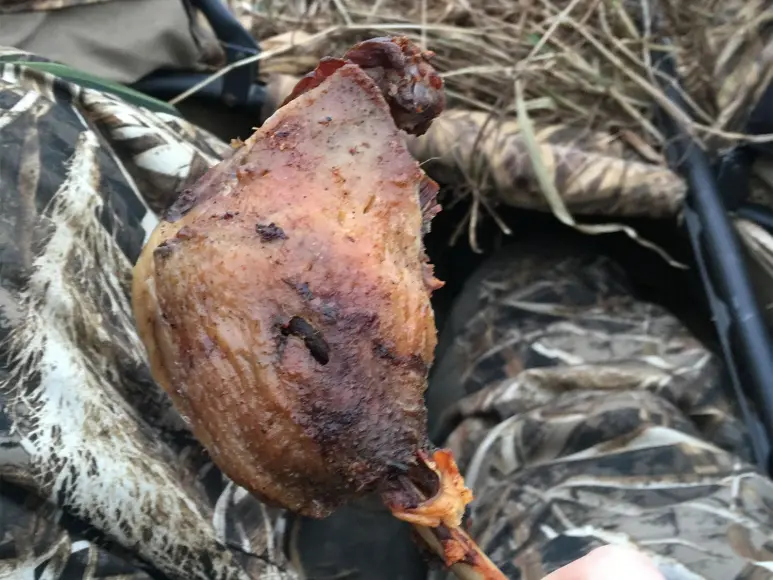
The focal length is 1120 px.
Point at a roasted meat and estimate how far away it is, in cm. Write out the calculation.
Pixel: (305, 286)
Opposite edges: (265, 498), (357, 46)
Span in the image = √((357 − 265)² + (498 − 46)²) = 461 px
Physical span ≈ 11.0 cm
Depth = focal length × physical span ÷ span in the image = 1120 × 11.0 ÷ 461 = 26.7 cm
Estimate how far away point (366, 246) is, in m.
0.27
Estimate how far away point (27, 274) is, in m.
0.29
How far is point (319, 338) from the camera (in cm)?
26.1
